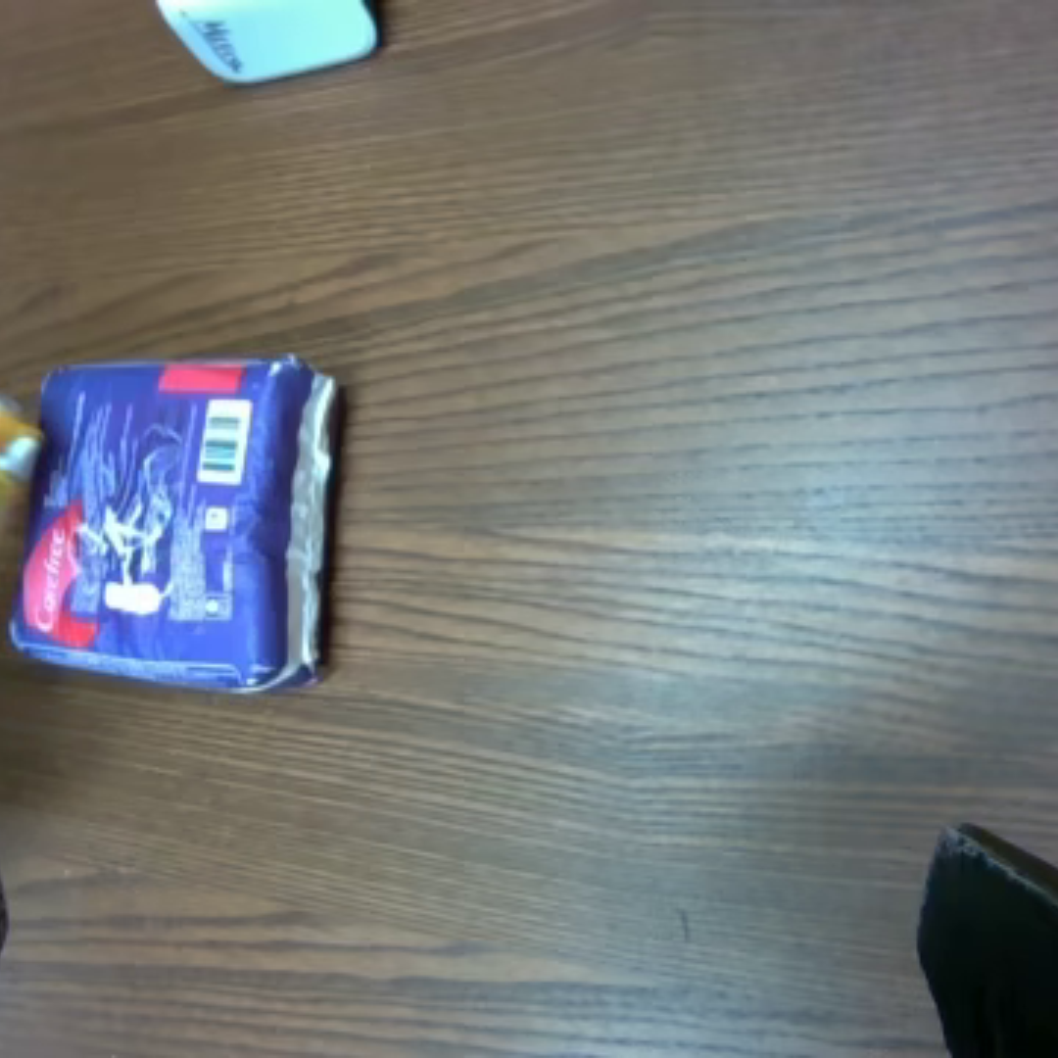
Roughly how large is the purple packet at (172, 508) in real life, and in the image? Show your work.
Actual size: about 12.6 cm
Edge pixels: (161, 683), (181, 366)
Size in pixels = sqrt((181 - 161)^2 + (683 - 366)^2) = 318 px
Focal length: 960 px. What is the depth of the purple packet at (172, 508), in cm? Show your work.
Depth = focal length * actual size / size in pixels = 960 * 12.6 / 318 = 38.0 cm
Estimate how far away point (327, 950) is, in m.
0.40
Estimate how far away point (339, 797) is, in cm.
40.1
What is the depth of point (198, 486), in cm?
37.1
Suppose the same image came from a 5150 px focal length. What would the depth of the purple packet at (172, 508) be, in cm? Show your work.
Depth = focal length * actual size / size in pixels = 5150 * 12.6 / 318 = 204.1 cm
